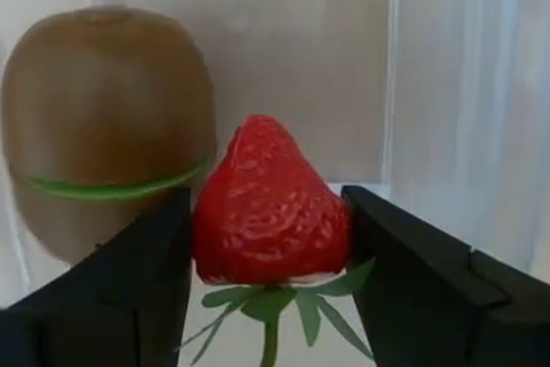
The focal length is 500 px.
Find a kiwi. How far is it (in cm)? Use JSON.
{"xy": [111, 118], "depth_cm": 10.5}
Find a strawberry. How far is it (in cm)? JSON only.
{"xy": [270, 209], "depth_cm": 9.0}
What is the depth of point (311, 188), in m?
0.093
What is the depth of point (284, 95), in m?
0.137
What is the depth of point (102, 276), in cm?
6.6
